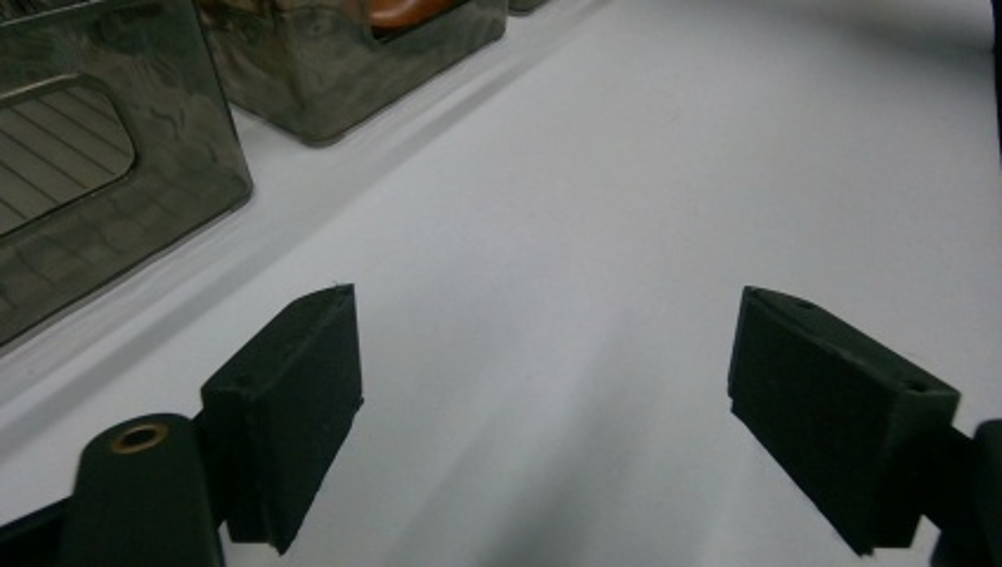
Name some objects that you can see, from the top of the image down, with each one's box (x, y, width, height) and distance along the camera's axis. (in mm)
1. gray transparent plastic bin: [0, 0, 250, 345]; 201 mm
2. gray transparent plastic bin: [199, 0, 309, 146]; 195 mm

